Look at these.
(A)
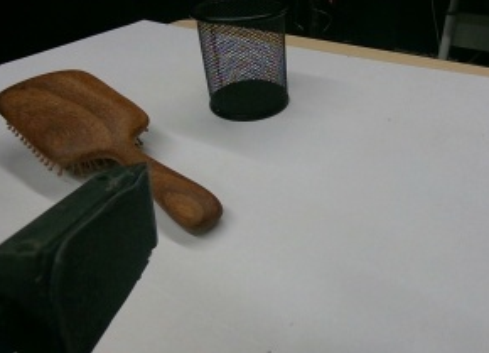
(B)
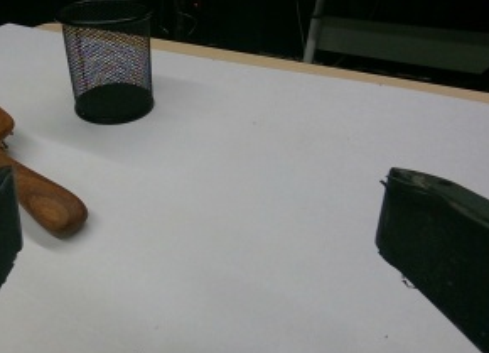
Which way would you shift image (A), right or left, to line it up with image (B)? left
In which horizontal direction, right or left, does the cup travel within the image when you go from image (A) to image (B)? left
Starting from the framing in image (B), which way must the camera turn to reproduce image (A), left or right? left
